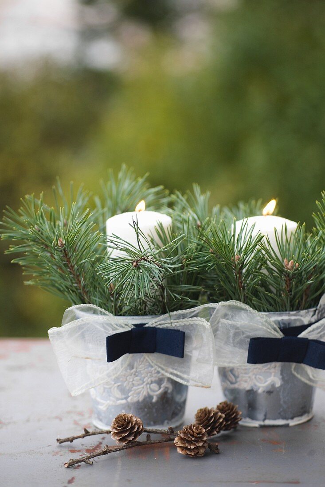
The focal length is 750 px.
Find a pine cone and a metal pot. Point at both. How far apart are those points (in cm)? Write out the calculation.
Pine cone: pixel (126, 428), depth ≈ 65.7 cm
Metal pot: pixel (271, 385), depth ≈ 69.5 cm
Gap in the image plane ≈ 13.7 cm
Depth gap = 69.5 − 65.7 = 3.8 cm
Total distance = √(gap in the image plane² + depth gap²) = √(13.7² + 3.8²) = 14.2 cm
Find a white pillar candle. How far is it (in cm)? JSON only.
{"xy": [143, 224], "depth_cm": 67.7}
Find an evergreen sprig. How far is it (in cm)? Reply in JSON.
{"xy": [146, 275], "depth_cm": 64.6}
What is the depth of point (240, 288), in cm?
68.6
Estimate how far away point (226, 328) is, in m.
0.69
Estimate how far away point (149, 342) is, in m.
0.67
